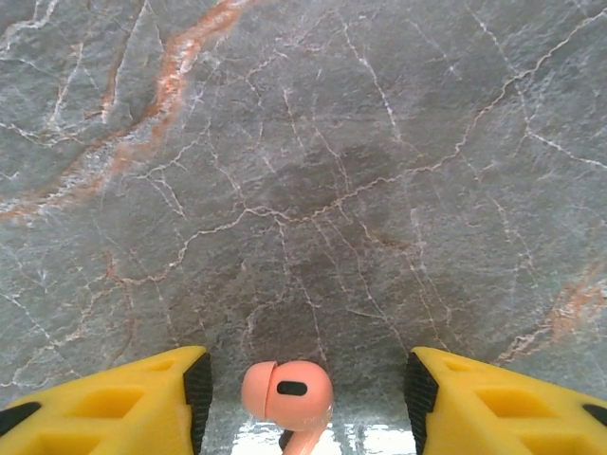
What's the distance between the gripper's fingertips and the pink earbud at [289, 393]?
1.2 cm.

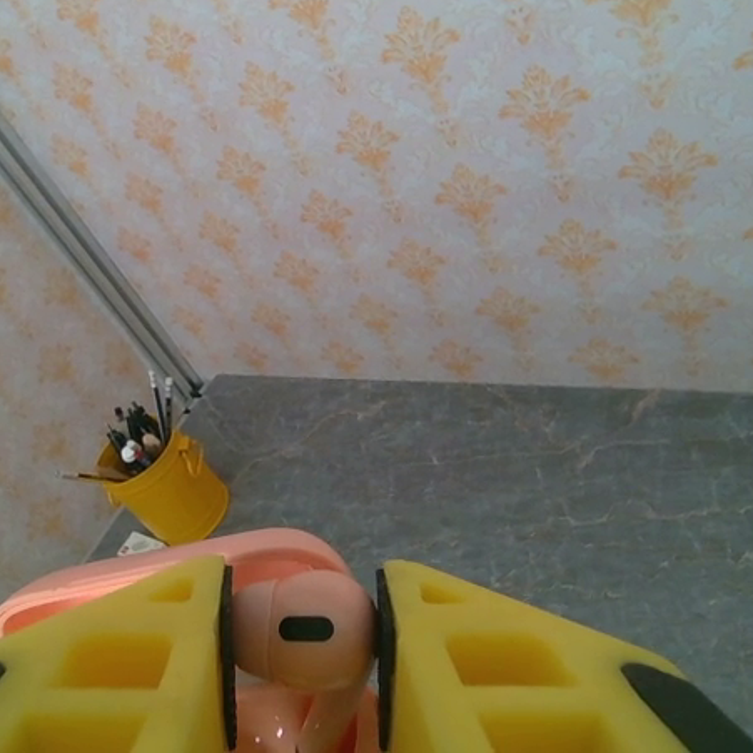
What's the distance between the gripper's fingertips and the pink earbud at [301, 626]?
1.1 cm.

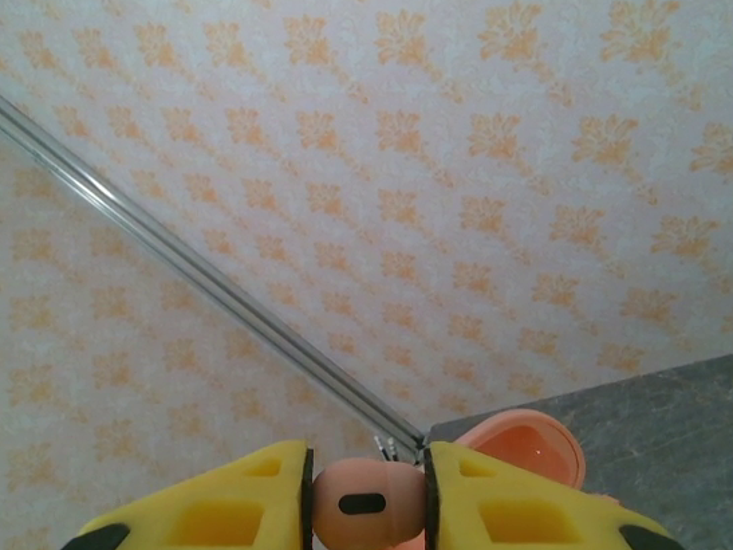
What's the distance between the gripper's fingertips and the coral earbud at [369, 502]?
0.9 cm.

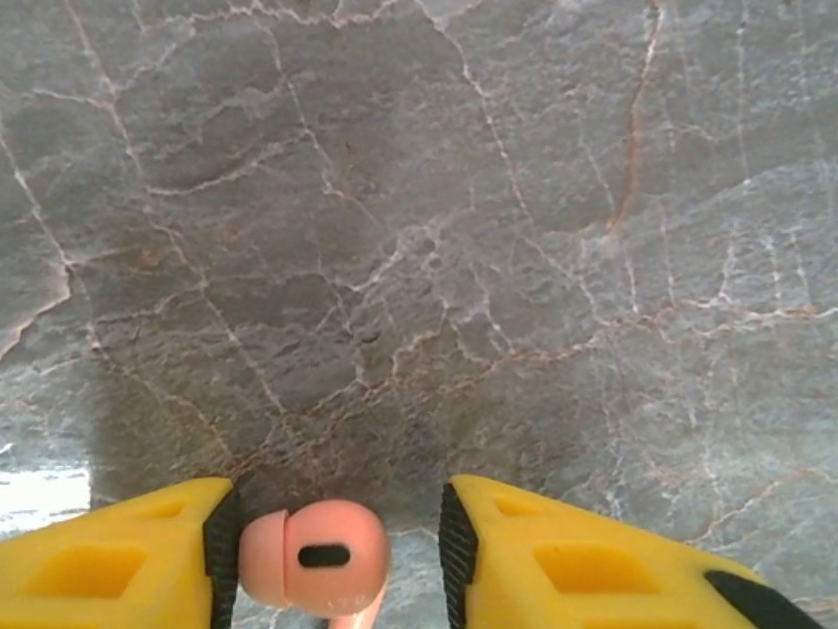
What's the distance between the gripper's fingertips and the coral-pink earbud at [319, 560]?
1.0 cm.

